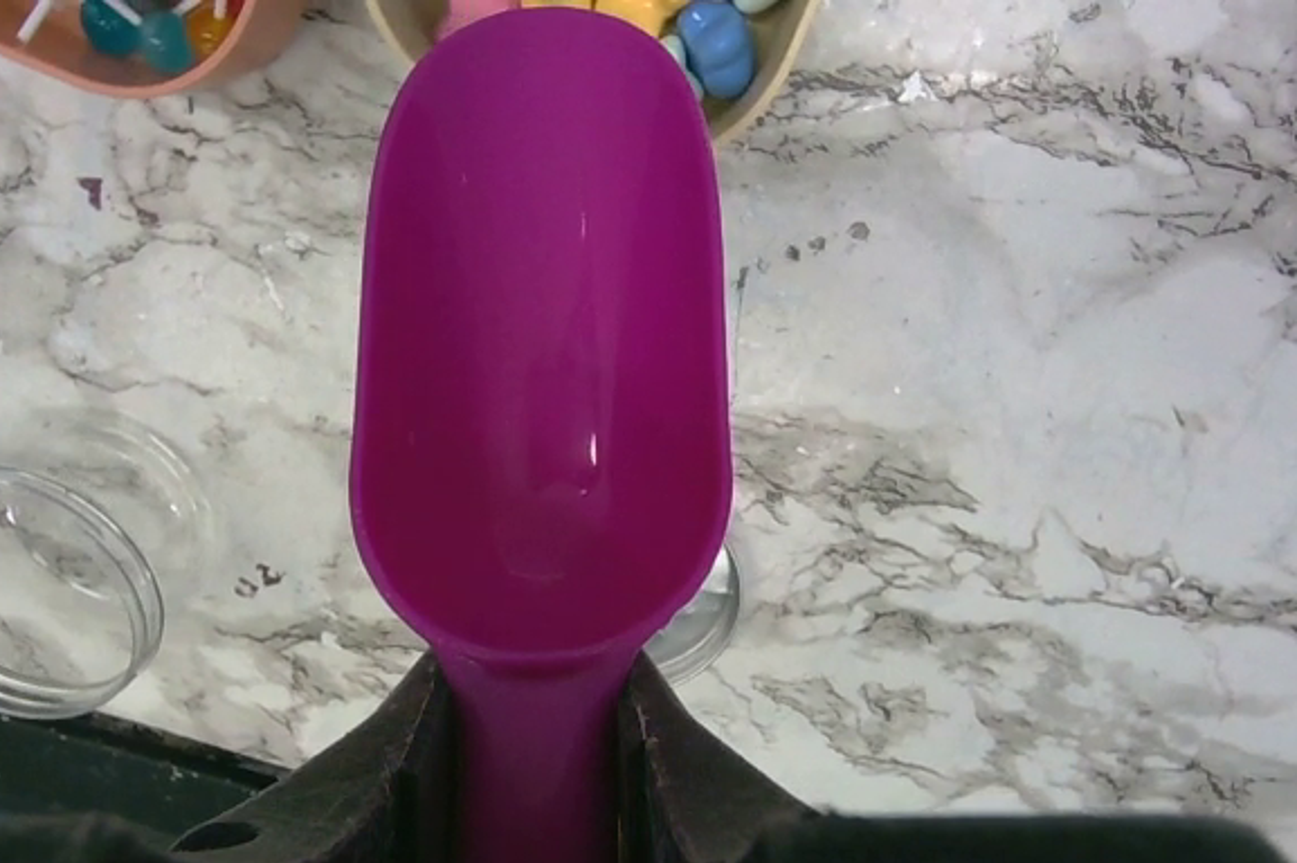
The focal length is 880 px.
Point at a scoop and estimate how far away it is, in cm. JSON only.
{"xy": [540, 493], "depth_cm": 14.2}
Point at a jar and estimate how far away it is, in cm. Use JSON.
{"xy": [25, 574], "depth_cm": 33.0}
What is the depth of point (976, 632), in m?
0.317
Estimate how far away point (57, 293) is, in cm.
27.5
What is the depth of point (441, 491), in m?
0.137
